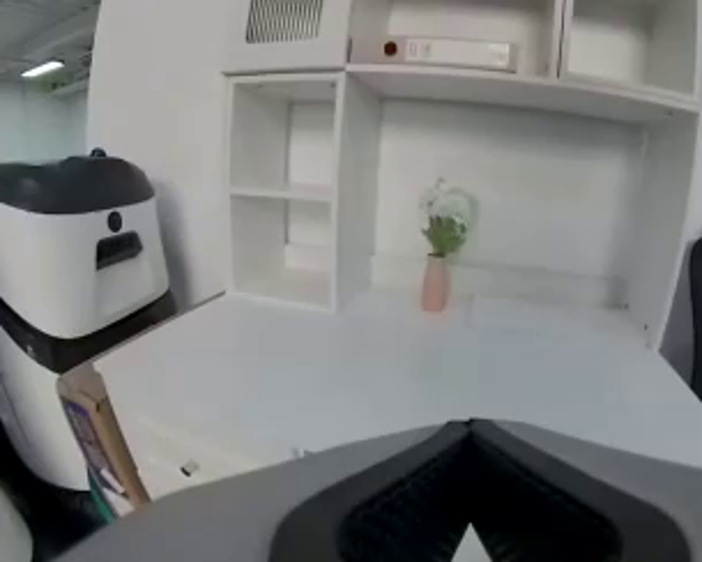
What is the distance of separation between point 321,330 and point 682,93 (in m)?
0.887

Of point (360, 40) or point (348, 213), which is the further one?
point (348, 213)

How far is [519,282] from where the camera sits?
0.836m

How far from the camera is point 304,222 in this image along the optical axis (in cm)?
105.0

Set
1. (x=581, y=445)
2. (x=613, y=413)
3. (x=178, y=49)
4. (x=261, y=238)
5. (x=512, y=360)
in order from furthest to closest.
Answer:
(x=178, y=49)
(x=261, y=238)
(x=512, y=360)
(x=613, y=413)
(x=581, y=445)

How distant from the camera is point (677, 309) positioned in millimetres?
650

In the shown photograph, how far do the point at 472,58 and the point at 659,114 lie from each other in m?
0.415

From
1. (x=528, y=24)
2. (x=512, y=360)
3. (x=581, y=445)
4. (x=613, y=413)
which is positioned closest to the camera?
(x=581, y=445)

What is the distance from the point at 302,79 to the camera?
2.199ft

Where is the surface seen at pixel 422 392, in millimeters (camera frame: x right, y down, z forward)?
(102, 173, 519)

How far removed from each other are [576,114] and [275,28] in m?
0.722

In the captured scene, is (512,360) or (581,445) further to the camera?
(512,360)

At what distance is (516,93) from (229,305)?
31.08 inches

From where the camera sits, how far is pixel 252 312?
0.811 metres

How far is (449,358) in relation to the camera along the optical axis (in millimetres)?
606

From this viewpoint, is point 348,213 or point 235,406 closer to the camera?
point 235,406

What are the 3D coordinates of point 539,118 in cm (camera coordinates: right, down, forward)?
(44.2, -40.7, 70.7)

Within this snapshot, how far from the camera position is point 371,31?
0.690 m

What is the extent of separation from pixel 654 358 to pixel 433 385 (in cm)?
46.8

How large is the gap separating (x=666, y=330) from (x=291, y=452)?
94.8 cm

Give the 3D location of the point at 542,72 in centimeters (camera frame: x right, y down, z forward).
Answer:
(36.2, -43.3, 55.7)

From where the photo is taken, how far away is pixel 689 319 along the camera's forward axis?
25.23 inches

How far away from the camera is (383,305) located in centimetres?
84.3
